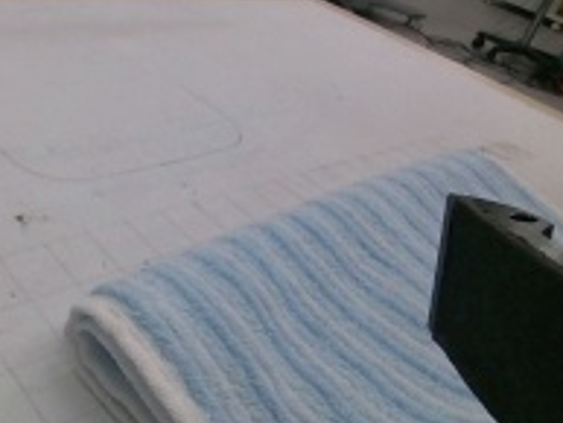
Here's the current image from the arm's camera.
Which one is farther, camera-wise: the spot at column 258, row 345 or the spot at column 13, row 214? Reply in plain English. -> Comparing the spot at column 258, row 345 with the spot at column 13, row 214, the object at greater depth is the spot at column 13, row 214.
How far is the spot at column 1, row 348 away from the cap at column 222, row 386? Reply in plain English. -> I can't see the cap here.
is the towel at column 345, row 334 closer than 500 mm to the camera
Reply YES or NO. -> YES
